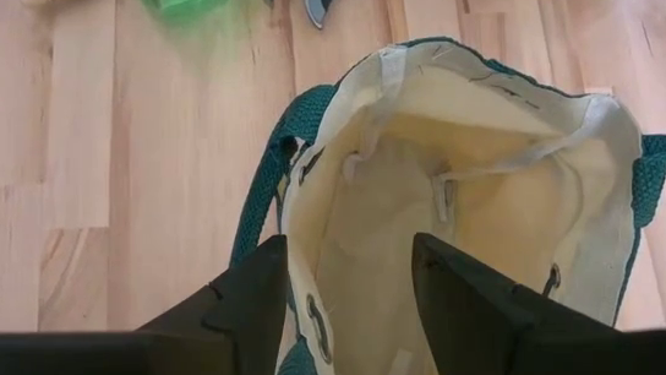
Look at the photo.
Taking 20 cm as the threshold, is the spot at column 369, row 34 beyond it from the camera?
yes

The spot at column 369, row 34 and the spot at column 462, row 69: distance?
about 16.9 cm

Give the depth of the spot at column 582, row 206 relative to the camera.
about 16.9 cm

How far does the spot at column 152, row 188 lie from the point of view of this shot?
about 28.2 cm

whats closer to the camera the spot at column 123, row 12 or the spot at column 462, row 69
the spot at column 462, row 69

What is the depth value of the spot at column 397, row 261?
about 27.9 cm

Tell me the distance between the camera and the spot at column 71, row 318.
about 26.3 cm

